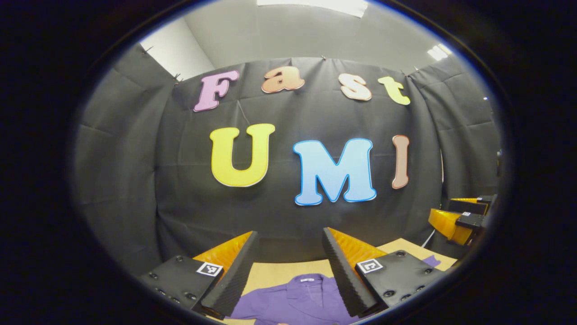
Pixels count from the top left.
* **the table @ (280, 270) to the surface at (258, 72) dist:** 119.9 cm
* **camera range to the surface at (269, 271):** 51.6 cm
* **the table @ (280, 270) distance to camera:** 52.3 cm
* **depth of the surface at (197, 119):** 66.4 cm
